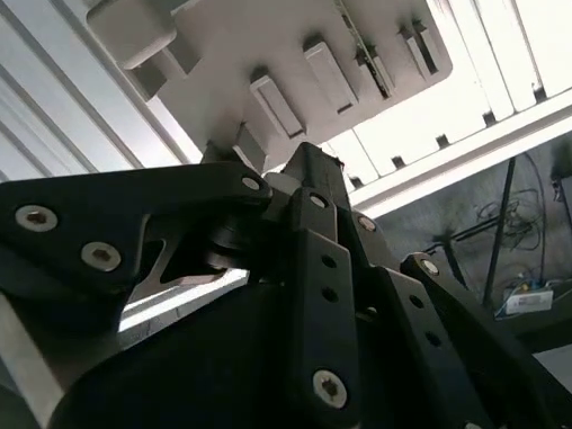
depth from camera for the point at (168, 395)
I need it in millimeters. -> 62 millimeters from the camera.
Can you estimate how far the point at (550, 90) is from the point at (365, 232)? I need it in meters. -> They're about 0.297 meters apart.
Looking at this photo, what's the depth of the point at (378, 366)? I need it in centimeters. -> 8.5 centimeters or so.
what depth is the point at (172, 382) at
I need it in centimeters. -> 6.4 centimeters or so.
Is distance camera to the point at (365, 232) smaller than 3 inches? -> No.
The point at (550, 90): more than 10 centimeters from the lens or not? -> Yes.
